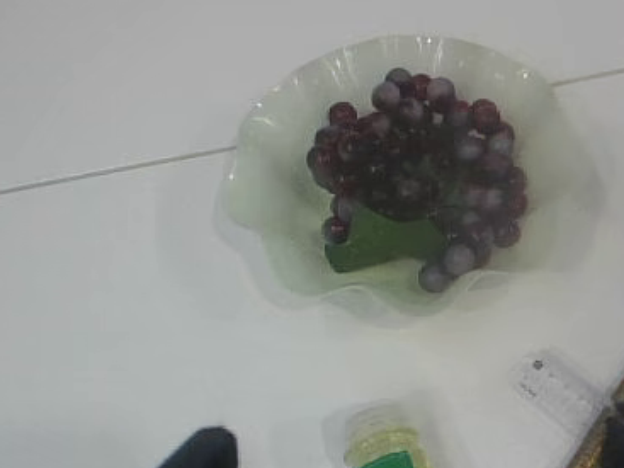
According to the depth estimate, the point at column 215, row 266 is 55.3 centimeters from the camera.
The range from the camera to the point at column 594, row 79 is 59.4 centimeters.
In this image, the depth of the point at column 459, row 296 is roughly 50.8 centimeters.
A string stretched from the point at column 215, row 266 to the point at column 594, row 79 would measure 30.1 centimeters.
